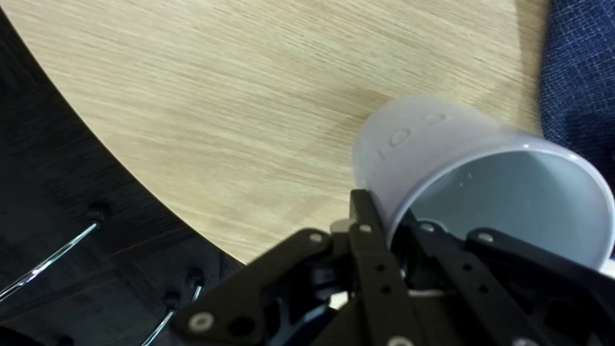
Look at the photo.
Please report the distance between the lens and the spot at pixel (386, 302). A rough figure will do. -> 8 cm
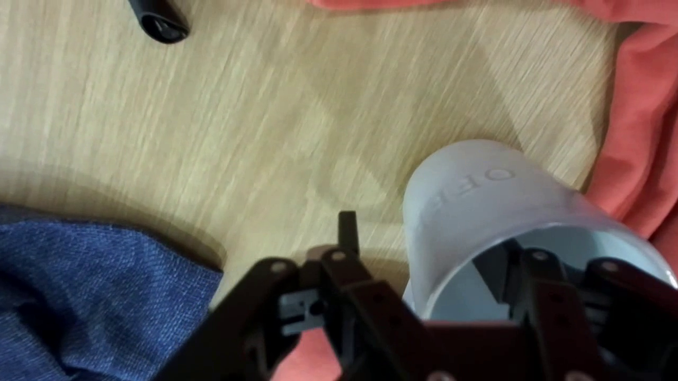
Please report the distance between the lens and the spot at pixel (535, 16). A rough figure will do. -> 21 cm
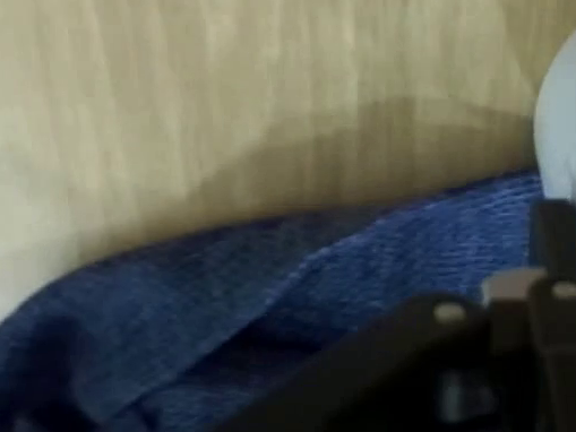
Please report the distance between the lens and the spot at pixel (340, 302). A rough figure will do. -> 30 cm
